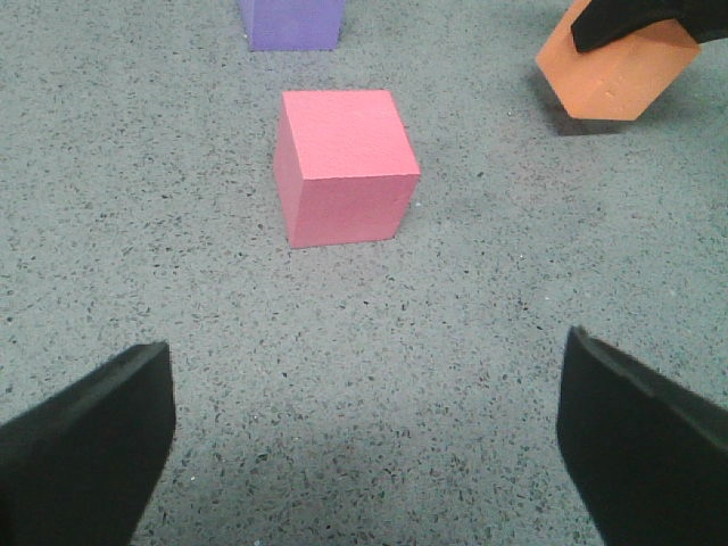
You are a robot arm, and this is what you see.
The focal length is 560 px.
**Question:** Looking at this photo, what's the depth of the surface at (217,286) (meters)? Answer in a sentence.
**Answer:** It's about 0.280m away.

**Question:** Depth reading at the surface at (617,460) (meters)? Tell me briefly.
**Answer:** 0.085m.

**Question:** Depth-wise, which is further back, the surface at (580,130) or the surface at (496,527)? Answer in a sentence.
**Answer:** The surface at (580,130) is more distant.

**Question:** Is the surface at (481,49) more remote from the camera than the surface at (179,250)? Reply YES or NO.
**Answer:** YES.

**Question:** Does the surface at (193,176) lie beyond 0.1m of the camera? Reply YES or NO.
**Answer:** YES.

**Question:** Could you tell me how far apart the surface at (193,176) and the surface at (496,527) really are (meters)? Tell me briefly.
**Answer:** ~0.233m

